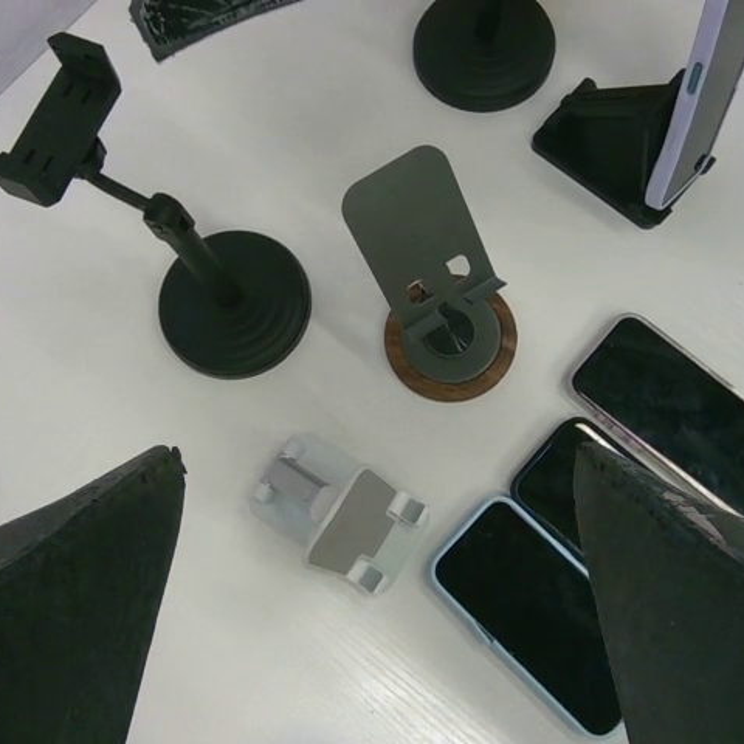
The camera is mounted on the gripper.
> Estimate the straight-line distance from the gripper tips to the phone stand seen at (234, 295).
Close to 348 mm.
